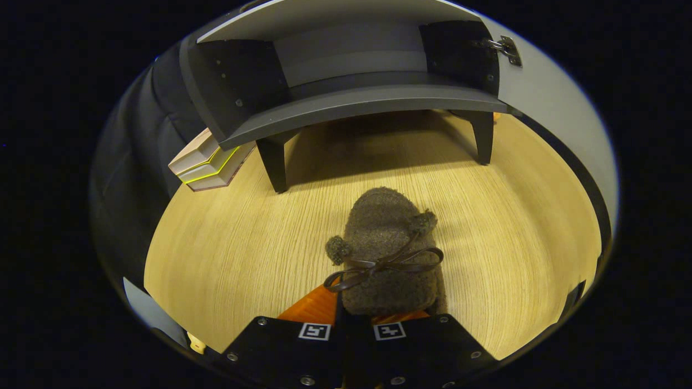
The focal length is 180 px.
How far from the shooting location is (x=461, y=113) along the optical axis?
0.17m

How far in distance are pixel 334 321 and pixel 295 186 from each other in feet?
0.72

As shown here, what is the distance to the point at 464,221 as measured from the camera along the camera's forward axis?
16.2 centimetres

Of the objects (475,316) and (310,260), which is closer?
(475,316)

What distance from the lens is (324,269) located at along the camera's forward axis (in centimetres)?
16.7

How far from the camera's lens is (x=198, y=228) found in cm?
26.5

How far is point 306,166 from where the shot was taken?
0.951ft

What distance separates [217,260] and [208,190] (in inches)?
8.97

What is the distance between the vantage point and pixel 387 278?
0.09 m

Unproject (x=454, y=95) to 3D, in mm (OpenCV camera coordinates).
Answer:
(111, -119, 137)

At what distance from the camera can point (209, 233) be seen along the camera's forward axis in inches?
9.72

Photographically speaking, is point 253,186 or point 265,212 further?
point 253,186

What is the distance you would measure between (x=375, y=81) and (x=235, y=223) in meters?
0.32

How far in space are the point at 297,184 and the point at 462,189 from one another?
0.738 ft

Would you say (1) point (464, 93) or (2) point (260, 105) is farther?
(2) point (260, 105)

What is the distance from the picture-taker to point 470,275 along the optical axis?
0.12 metres

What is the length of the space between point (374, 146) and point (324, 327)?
0.28 meters

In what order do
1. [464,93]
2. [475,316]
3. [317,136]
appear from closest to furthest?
[475,316]
[464,93]
[317,136]

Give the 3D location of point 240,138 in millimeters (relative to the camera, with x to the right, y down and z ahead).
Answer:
(-114, -71, 166)

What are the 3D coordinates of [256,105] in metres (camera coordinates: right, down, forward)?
(-0.134, -0.155, 0.218)

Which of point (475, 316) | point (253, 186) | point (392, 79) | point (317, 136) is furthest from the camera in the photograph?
point (317, 136)

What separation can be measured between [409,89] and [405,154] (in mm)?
114

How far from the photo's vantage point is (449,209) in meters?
0.18
